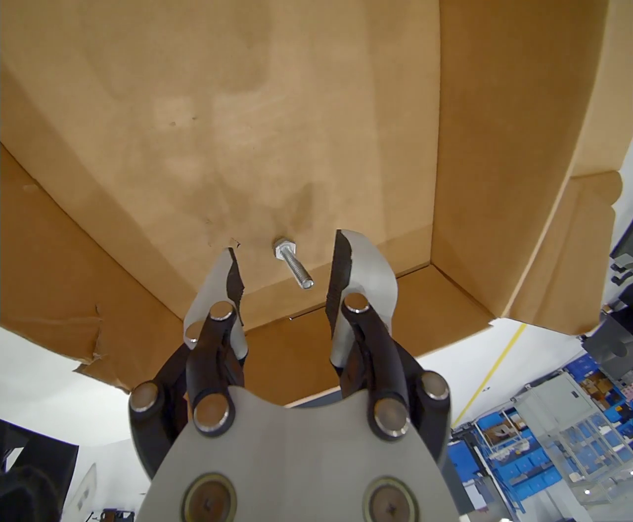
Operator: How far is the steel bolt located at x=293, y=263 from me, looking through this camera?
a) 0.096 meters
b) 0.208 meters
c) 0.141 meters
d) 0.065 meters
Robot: c
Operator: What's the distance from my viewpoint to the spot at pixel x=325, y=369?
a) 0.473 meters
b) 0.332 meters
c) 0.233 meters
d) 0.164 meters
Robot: d
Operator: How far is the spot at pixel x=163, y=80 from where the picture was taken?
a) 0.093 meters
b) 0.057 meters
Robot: a
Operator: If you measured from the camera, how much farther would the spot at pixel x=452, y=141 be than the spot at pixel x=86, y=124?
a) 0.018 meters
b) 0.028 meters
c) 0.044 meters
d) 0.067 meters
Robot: b
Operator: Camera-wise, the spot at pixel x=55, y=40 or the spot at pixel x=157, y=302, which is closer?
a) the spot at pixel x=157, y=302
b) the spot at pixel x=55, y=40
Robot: b
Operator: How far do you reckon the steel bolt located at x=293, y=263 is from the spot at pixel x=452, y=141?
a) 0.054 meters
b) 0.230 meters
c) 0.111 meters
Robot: c
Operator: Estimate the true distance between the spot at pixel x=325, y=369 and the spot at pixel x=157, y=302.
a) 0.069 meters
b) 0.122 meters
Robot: b
